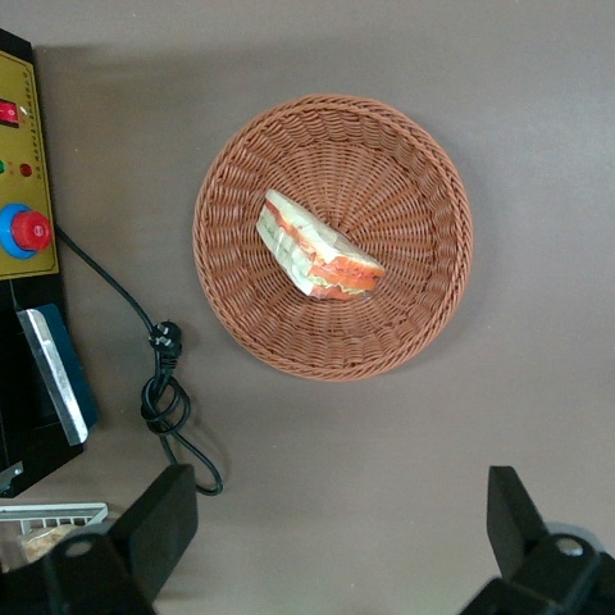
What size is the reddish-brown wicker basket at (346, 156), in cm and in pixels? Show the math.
Real span ≈ 29.0 cm
Opposite edges: (333, 95), (333, 379)
Span in the image = 379 − 95 = 284 px
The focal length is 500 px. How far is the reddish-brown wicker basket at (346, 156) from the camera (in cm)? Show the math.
Depth = focal length × real span ÷ span in the image = 500 × 29.0 ÷ 284 = 51.1 cm
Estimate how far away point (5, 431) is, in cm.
50.6
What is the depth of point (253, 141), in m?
0.506
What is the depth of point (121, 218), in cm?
58.0
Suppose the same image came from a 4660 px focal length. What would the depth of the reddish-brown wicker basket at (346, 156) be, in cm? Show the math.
Depth = focal length × real span ÷ span in the image = 4660 × 29.0 ÷ 284 = 475.8 cm
